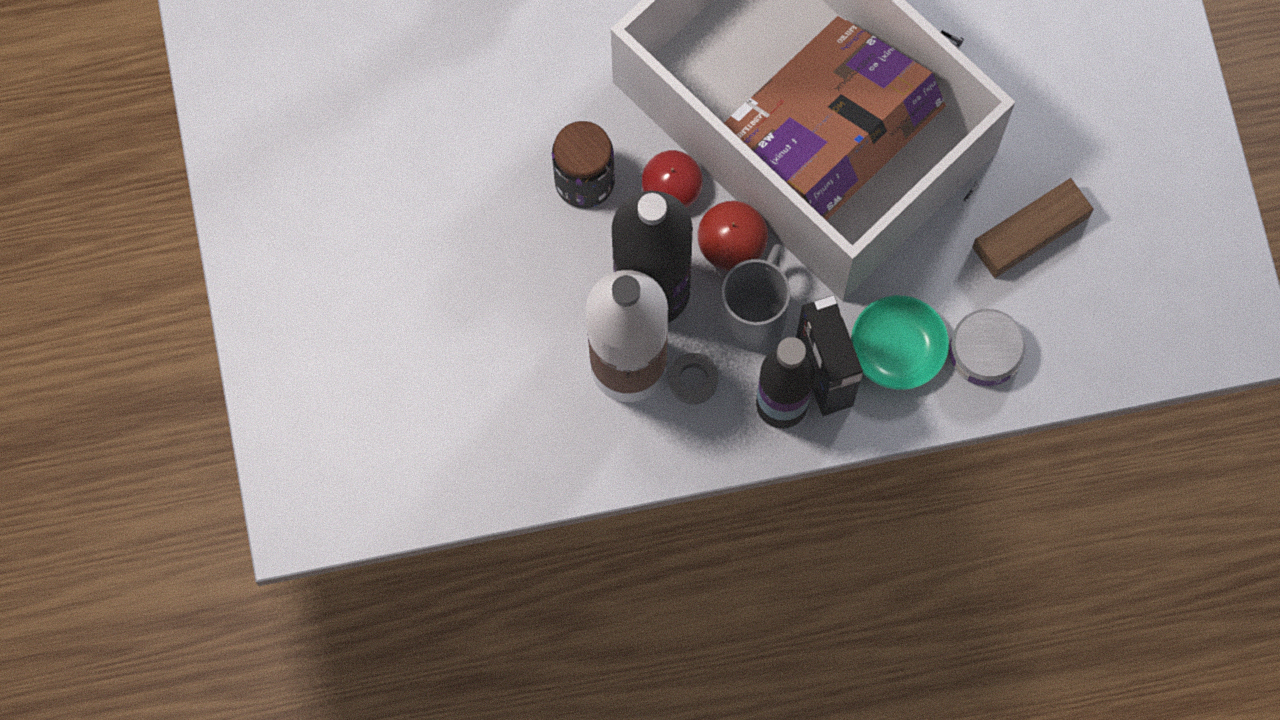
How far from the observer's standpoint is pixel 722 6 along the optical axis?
10.943ft

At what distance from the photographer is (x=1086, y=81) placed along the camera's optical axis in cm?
331.2

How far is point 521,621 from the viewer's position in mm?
3832

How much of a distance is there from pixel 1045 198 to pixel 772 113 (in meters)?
0.331

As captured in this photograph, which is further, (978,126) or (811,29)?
(811,29)

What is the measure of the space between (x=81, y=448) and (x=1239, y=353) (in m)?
1.620

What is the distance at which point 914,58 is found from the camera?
324.0cm

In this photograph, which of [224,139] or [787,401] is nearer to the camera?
[787,401]

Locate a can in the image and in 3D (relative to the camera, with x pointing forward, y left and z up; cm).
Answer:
(987,347), at (319.2, -39.6, 1.4)

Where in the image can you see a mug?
[755,302]

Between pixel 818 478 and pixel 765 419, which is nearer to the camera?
pixel 765 419

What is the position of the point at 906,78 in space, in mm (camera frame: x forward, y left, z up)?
(3182, -303, 320)

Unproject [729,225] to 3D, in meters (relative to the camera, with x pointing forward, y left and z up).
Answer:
(3.190, -0.102, 0.153)

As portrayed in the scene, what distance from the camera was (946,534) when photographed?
151.99 inches

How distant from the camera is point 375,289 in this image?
3250 millimetres

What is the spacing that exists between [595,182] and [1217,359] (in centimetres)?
74.4

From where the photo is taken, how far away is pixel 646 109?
328.7 cm

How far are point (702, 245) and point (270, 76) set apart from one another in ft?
1.837

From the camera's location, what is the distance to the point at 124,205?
13.089ft
